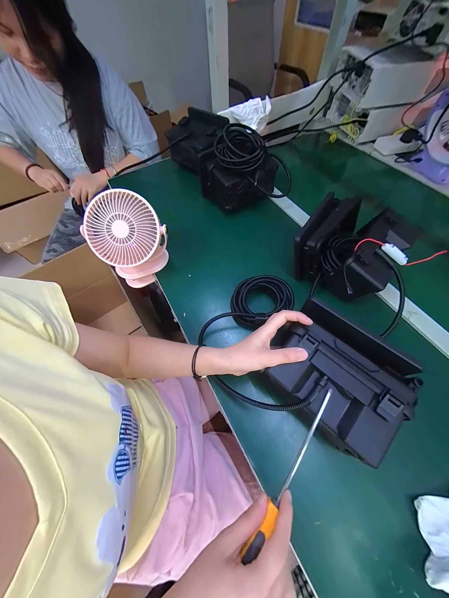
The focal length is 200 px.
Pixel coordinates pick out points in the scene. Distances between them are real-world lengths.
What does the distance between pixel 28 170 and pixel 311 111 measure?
1034 millimetres

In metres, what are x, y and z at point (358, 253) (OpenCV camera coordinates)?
(0.228, -0.077, 0.344)

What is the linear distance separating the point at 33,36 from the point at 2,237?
112.4 cm

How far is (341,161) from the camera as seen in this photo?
0.792 meters

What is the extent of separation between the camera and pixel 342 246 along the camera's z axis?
16.77 inches

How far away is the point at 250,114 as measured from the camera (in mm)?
646

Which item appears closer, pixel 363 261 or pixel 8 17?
pixel 363 261

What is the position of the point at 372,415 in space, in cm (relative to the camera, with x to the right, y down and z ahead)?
(18.5, 14.6, 25.2)

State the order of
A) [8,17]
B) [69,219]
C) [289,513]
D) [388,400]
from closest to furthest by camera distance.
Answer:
1. [289,513]
2. [388,400]
3. [8,17]
4. [69,219]

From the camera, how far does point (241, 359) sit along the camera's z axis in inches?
11.33

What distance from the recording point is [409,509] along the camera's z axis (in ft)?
0.914

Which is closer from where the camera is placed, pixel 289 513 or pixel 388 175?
pixel 289 513

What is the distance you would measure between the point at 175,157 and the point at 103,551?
2.795 feet

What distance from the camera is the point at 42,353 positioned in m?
0.199

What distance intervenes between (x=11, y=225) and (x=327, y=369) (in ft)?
5.741

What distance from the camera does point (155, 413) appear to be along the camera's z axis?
1.256 ft

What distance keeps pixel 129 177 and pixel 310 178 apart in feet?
2.522

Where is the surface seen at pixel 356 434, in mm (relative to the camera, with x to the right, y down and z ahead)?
(159, 163, 243)

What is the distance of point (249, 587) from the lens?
0.174 meters

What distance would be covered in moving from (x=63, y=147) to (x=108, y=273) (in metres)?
0.516

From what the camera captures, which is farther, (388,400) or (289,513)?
(388,400)

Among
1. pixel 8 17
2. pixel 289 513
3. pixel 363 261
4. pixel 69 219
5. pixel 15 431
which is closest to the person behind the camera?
pixel 15 431

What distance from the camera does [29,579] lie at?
0.432ft
